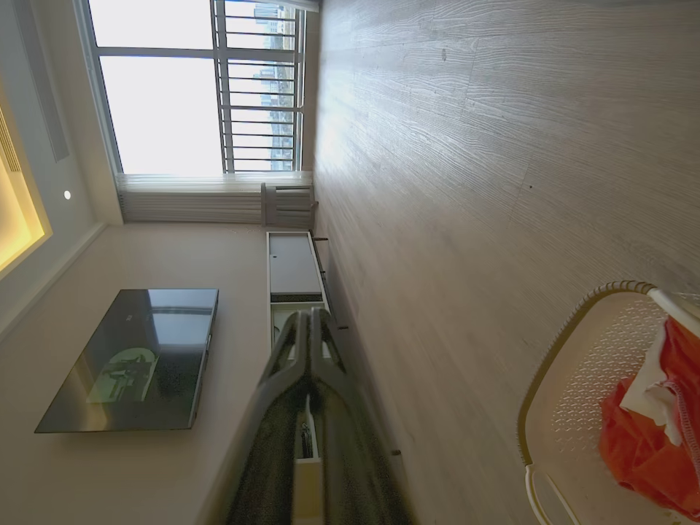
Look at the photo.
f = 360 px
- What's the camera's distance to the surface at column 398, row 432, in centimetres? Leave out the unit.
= 149.6
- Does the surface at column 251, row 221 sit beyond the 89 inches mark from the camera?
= Yes.
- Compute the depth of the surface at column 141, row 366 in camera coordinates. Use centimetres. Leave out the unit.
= 186.7
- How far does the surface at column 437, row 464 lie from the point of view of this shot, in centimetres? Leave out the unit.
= 115.0
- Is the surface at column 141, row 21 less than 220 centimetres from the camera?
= No.
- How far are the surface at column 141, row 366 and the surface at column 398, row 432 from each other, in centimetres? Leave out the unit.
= 140.6
